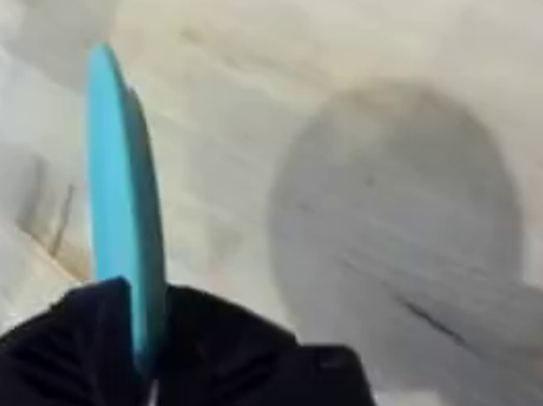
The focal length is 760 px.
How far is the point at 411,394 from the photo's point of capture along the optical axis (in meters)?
0.294

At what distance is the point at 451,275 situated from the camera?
28.7 cm

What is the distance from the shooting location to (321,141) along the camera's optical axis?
32.1cm

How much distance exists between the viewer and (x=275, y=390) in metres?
0.143

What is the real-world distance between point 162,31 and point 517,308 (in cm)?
21.0

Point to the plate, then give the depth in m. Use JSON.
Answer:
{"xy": [129, 194], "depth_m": 0.174}

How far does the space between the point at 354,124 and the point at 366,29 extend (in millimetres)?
37

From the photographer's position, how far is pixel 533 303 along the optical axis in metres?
0.271

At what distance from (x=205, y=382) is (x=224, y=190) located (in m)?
0.209

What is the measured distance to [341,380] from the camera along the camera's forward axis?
14.7 centimetres

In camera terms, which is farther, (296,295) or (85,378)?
(296,295)

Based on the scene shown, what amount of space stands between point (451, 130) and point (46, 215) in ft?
0.794

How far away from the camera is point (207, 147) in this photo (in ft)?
1.171

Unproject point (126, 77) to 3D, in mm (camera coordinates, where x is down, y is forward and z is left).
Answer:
(-66, 393, 76)

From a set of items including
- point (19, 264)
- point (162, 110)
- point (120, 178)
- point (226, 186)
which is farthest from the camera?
point (19, 264)

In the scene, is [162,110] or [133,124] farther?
[162,110]

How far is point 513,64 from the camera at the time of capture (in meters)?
0.276

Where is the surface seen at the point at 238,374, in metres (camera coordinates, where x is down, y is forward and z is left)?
(0.034, 0.147, 0.007)
